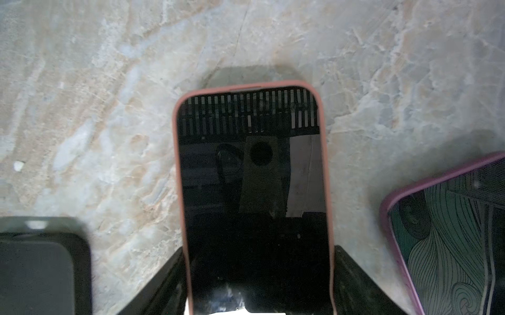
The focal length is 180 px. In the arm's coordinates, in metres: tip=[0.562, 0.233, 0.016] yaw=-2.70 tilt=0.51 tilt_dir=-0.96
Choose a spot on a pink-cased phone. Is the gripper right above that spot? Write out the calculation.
Pink-cased phone: at (456, 173)
Spot straight below the gripper: (257, 256)
Error right in the picture ~ 0.094 m
Error up in the picture ~ 0.042 m
Picture right, in the arm's axes = (cos(yaw), sin(yaw)) = (cos(-2.70), sin(-2.70)) = (-0.904, -0.427)
Picture up, in the arm's axes = (-sin(yaw), cos(yaw)) = (0.427, -0.904)
Move = error right * picture right + error up * picture up = 0.094 * (-0.904, -0.427) + 0.042 * (0.427, -0.904) = (-0.067, -0.078) m
Goal = tip + move = (0.562, 0.233) + (-0.067, -0.078) = (0.495, 0.155) m
Distance to move = sqrt((-0.067)**2 + (-0.078)**2) = 0.103 m
Lined up (within 0.02 m)? 0.103 >= 0.02, so no
